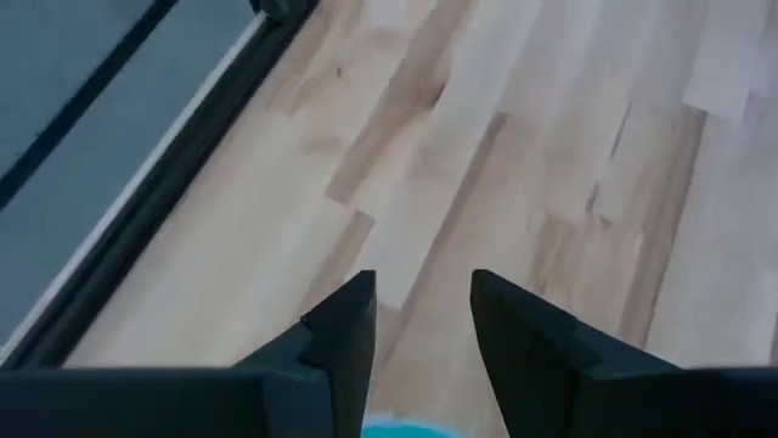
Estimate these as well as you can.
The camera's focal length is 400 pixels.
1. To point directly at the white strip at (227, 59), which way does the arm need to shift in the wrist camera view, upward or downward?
It's up.
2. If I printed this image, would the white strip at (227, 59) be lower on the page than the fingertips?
No.
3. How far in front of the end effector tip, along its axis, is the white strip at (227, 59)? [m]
Estimated 0.260 m.
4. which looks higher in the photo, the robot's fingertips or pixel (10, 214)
In the photo, pixel (10, 214) appears higher than the robot's fingertips.
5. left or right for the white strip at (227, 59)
Going by the photo, left.
